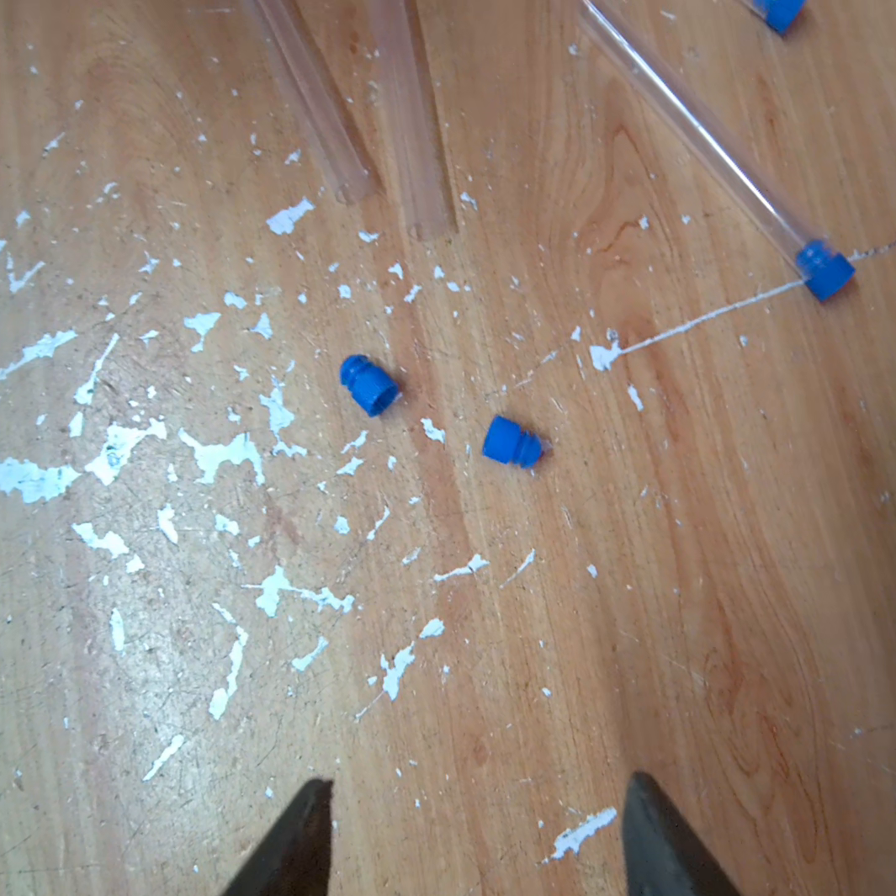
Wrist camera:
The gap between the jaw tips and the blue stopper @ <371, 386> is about 15.2 centimetres.
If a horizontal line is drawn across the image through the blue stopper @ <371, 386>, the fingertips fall below it.
